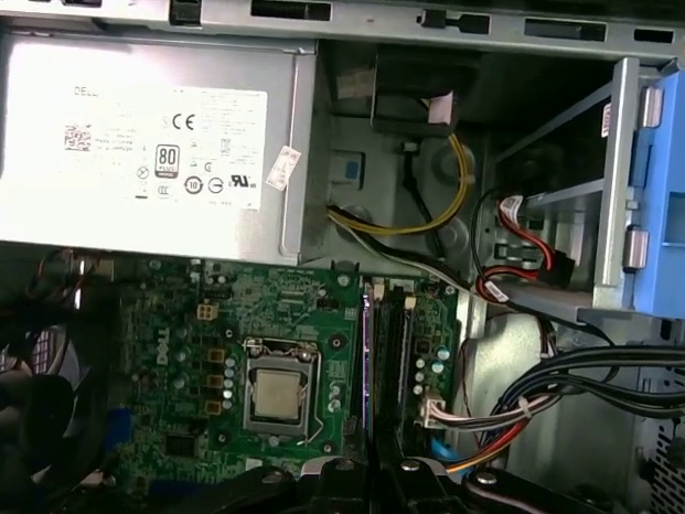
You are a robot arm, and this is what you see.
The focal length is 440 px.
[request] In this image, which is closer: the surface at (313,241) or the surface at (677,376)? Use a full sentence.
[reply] Of the two, the surface at (313,241) and the surface at (677,376), the one nearest the camera is the surface at (313,241).
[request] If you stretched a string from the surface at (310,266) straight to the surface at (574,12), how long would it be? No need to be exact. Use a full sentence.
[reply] In the real scene, the surface at (310,266) and the surface at (574,12) are separated by 21 cm, point to point.
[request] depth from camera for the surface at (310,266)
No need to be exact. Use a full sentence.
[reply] Relative to the camera, the surface at (310,266) sits at a depth of 31 cm.
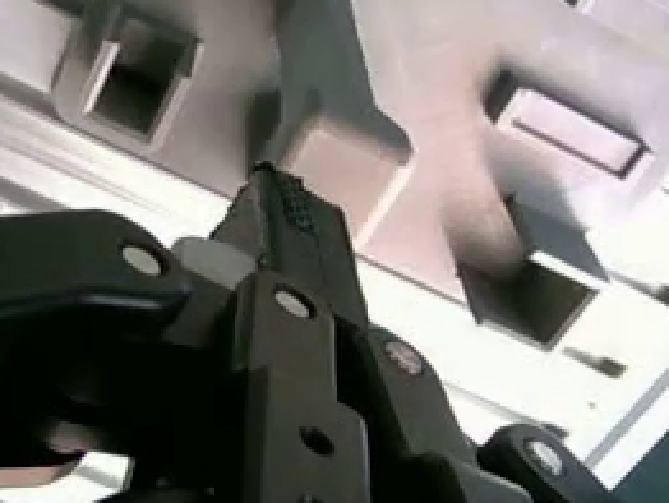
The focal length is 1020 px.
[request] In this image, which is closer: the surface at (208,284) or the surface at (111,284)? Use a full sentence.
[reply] Of the two, the surface at (208,284) and the surface at (111,284), the one nearest the camera is the surface at (111,284).
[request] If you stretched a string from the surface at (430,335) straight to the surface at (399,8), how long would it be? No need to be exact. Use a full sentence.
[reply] In the real scene, the surface at (430,335) and the surface at (399,8) are separated by 14 cm, point to point.
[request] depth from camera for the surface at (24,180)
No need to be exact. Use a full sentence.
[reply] Relative to the camera, the surface at (24,180) sits at a depth of 38 cm.
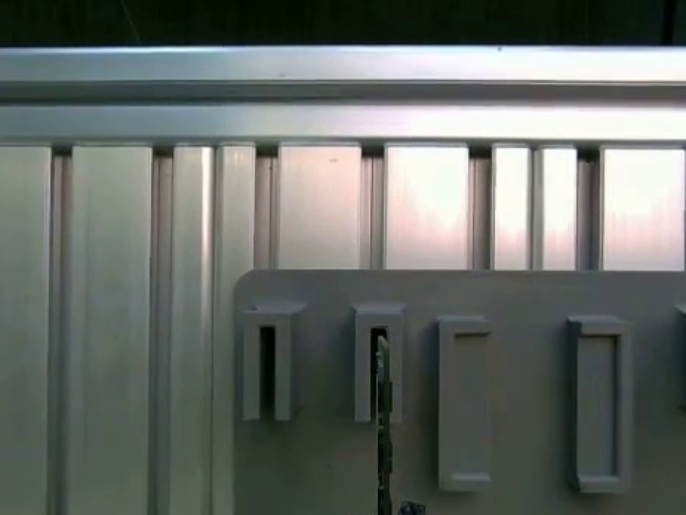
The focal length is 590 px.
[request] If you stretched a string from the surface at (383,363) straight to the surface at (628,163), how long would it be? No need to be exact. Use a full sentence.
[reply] In the real scene, the surface at (383,363) and the surface at (628,163) are separated by 12 cm, point to point.
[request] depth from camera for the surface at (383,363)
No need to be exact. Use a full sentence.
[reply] Relative to the camera, the surface at (383,363) sits at a depth of 17 cm.
